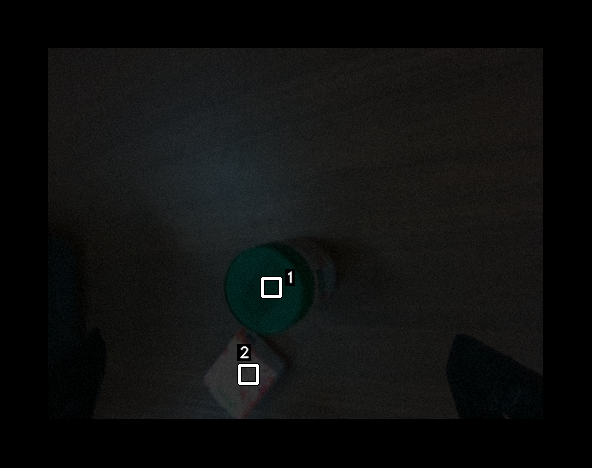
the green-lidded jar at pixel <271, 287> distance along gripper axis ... 145 millimetres.
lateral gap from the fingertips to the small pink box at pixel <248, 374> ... 28 millimetres left.
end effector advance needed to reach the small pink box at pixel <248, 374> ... 175 millimetres.
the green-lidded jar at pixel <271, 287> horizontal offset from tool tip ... 4 millimetres left.
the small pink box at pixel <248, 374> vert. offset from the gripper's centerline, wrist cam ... 204 millimetres down.
